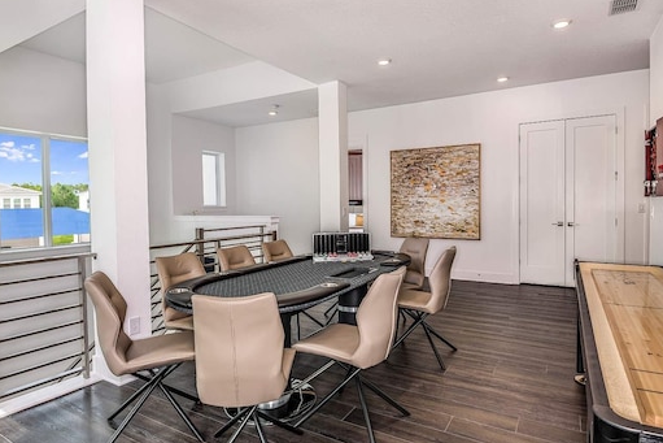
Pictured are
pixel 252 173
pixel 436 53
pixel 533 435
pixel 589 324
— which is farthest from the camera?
pixel 252 173

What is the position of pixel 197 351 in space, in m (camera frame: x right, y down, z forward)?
(-0.60, 0.58, 1.79)

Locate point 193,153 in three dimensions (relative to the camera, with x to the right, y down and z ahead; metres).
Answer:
(-2.57, -1.28, 7.31)

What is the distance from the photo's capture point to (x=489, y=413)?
2.35 meters

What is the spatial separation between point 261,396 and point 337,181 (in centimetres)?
378

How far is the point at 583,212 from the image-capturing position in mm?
5200

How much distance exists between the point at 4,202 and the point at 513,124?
23.5ft

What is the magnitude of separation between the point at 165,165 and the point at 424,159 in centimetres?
457

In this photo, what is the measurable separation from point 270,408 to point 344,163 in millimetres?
3604

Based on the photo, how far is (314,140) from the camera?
744cm

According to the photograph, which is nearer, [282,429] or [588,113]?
[282,429]

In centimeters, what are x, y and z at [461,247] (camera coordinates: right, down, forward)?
(214, 42, 620)

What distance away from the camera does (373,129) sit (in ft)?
22.6

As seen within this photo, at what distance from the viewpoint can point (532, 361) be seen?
305 centimetres

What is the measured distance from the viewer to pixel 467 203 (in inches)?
238

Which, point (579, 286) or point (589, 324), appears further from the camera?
point (579, 286)

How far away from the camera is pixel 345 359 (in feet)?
6.97

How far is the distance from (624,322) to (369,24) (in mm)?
3167

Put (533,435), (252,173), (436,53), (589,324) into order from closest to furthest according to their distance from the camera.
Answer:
(589,324), (533,435), (436,53), (252,173)

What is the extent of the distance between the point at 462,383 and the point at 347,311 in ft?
3.29

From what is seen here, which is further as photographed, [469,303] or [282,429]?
[469,303]

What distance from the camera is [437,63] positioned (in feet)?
14.9

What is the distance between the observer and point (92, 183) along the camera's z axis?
9.51 ft
